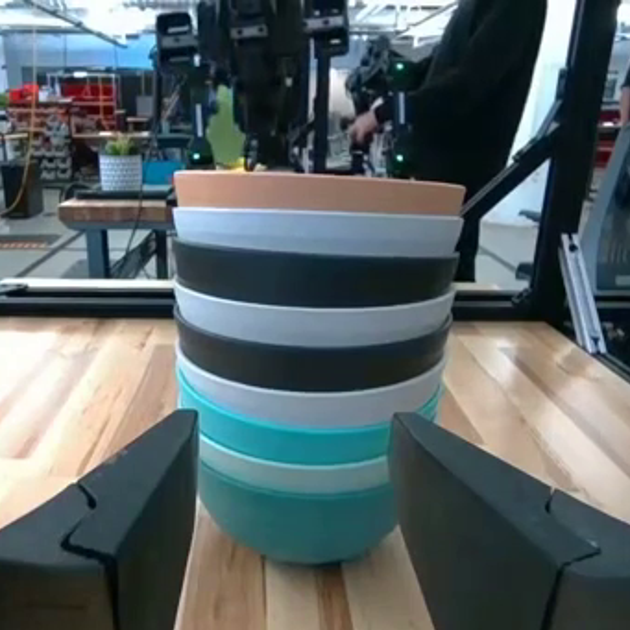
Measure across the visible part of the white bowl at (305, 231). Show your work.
Real size ≈ 12.6 cm
Edge pixels: (175, 227), (456, 238)
Apparent size = sqrt((456 - 175)^2 + (238 - 227)^2) = 281 px
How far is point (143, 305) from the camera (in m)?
0.77
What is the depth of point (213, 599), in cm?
32.1
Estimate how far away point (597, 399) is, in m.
0.55
